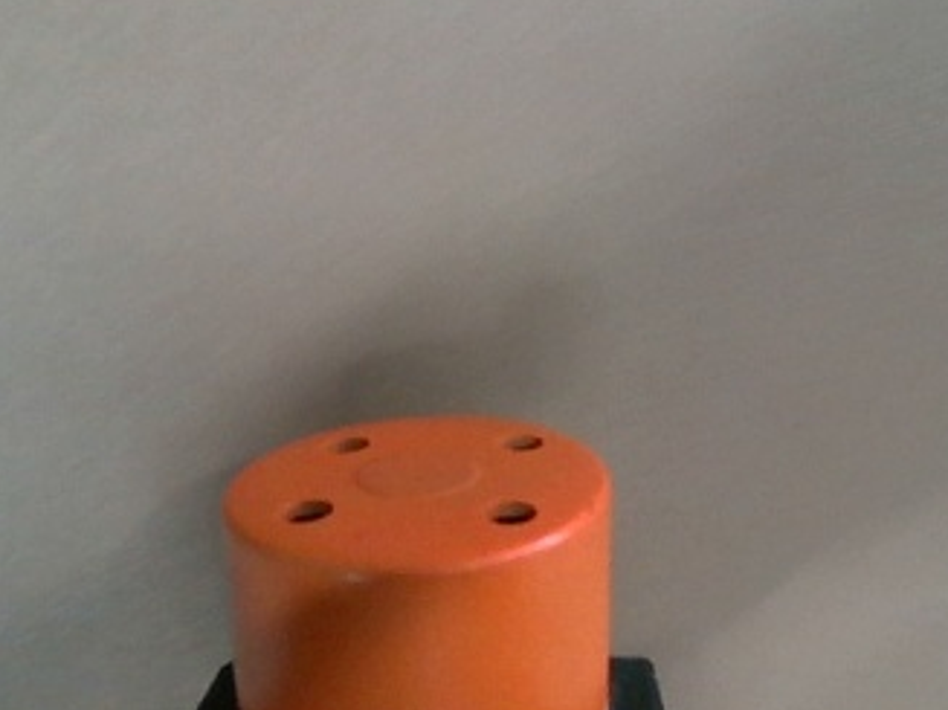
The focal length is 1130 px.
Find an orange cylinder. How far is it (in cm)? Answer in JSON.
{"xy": [418, 560], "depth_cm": 11.3}
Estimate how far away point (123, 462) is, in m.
0.16
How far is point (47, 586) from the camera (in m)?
0.16
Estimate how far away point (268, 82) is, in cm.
15.1
